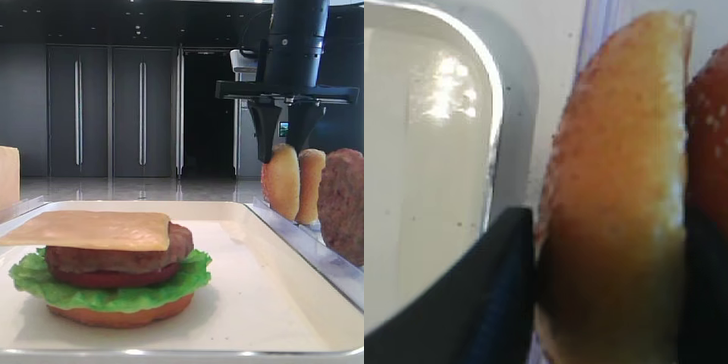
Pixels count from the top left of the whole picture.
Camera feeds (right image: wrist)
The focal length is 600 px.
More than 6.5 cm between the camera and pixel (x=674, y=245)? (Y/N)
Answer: Y
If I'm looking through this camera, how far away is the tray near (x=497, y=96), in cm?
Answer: 18.0
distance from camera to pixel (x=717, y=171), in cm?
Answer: 12.1
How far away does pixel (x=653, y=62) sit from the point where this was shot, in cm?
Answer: 11.3
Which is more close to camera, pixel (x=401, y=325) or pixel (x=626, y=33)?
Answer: pixel (x=401, y=325)
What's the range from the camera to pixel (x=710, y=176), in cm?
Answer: 12.2
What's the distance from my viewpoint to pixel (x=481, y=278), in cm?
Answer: 9.2
